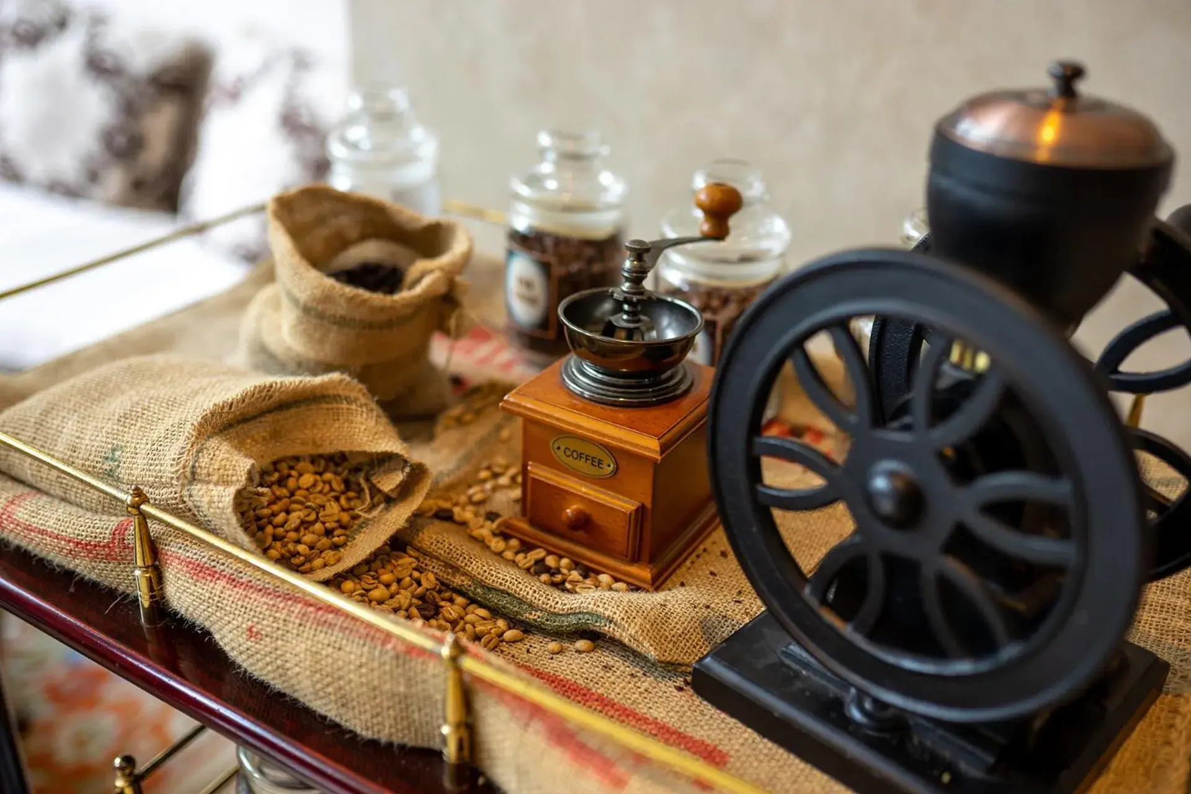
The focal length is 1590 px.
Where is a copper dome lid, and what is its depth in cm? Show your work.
Location: (1057, 128)
Edge pixels: (946, 116), (1170, 147)
Span in the image = sqrt((1170 - 946)^2 + (147 - 116)^2) = 226 px
Actual span ≈ 11.2 cm
Depth = focal length * actual span / span in the image = 1590 * 11.2 / 226 = 78.8 cm
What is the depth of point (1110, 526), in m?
0.775
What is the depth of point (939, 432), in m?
0.806
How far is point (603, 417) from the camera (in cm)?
102.3
